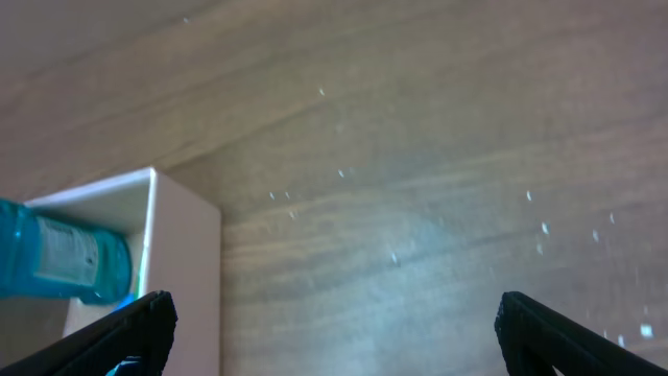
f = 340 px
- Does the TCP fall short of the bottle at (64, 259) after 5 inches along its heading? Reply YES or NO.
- YES
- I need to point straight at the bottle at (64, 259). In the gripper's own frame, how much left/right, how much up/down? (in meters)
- left 0.237 meters and down 0.110 meters
